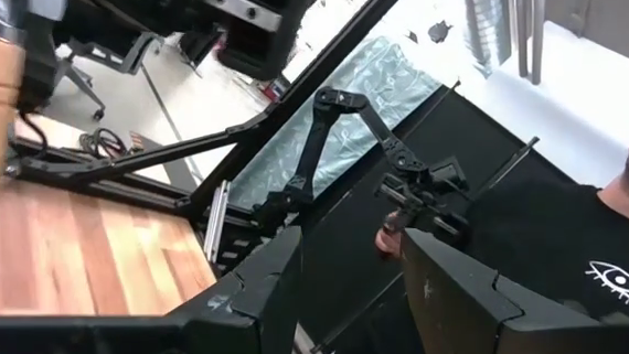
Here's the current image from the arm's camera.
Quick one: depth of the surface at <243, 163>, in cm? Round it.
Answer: 69 cm
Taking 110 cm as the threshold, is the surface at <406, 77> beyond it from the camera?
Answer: yes
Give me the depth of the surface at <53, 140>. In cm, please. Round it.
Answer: 57 cm
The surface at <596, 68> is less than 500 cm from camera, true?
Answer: yes
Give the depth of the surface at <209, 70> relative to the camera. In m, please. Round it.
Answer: 4.53 m
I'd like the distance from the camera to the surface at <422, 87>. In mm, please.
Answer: 2099 mm
